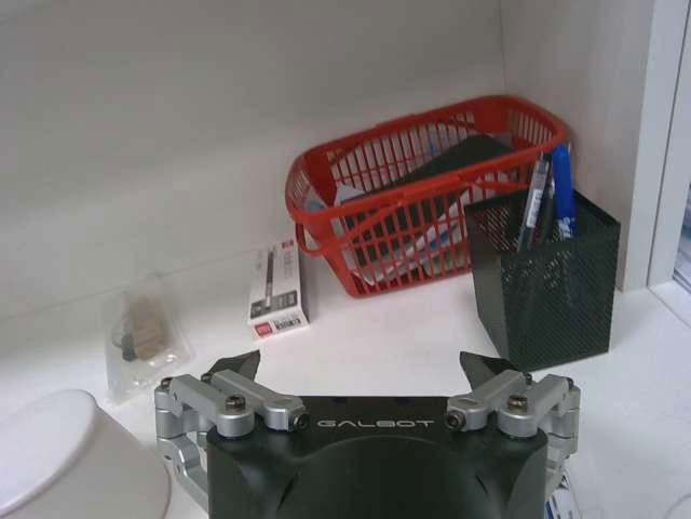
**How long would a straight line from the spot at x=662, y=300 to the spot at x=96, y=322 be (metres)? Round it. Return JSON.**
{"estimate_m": 0.61}

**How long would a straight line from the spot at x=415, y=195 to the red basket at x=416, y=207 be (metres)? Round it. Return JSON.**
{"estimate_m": 0.03}

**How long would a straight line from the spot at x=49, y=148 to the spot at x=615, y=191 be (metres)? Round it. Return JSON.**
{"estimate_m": 0.58}

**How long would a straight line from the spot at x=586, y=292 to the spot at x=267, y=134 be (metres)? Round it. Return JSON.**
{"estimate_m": 0.37}

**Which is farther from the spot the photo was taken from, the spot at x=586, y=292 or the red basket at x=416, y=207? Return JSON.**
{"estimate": "red basket at x=416, y=207"}

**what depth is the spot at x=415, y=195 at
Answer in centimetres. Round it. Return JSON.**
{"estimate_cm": 33}

